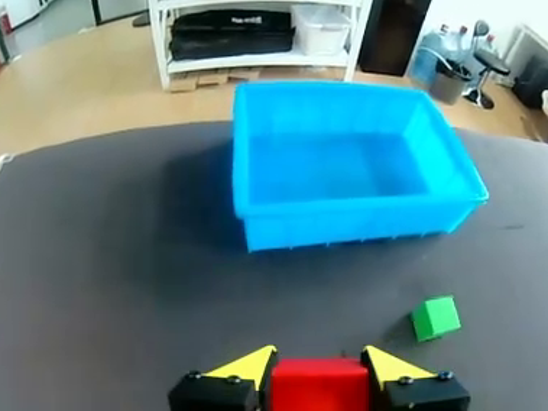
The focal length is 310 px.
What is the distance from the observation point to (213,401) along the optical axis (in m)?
0.07

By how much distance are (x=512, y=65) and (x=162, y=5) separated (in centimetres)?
260.5

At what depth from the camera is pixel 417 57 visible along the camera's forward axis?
173.6 cm

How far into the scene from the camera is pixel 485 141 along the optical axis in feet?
1.29

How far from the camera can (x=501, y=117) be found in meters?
1.72

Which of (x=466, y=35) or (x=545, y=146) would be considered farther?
(x=466, y=35)

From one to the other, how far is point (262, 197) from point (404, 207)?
13.9 cm

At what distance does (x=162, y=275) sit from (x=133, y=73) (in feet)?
6.58

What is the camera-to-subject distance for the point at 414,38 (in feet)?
5.20

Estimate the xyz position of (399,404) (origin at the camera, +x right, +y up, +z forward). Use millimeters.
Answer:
(31, -51, 61)

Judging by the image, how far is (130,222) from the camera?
29.2cm

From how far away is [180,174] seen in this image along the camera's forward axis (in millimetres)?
329

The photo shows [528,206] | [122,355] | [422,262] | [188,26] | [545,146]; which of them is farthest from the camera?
[188,26]

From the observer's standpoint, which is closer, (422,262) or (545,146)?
(422,262)

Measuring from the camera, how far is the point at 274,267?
26.6 cm

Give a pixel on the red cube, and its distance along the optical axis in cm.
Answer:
(318, 407), 8.3 cm

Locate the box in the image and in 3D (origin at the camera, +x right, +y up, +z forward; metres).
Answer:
(349,225), at (0.063, -0.016, 0.249)

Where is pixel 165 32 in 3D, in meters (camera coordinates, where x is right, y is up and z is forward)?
(-0.658, 1.003, 1.486)

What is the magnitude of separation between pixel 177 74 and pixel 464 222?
1.77 m
